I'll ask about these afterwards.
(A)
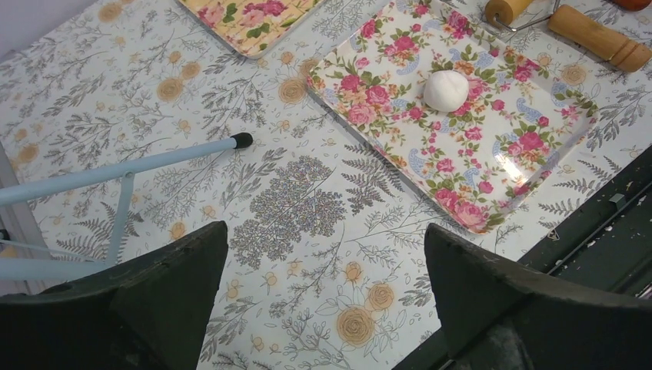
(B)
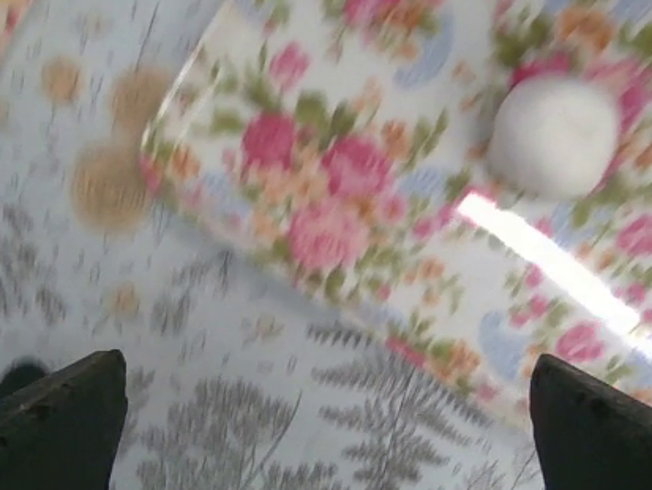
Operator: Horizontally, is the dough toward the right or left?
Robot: right
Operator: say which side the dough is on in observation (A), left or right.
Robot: right
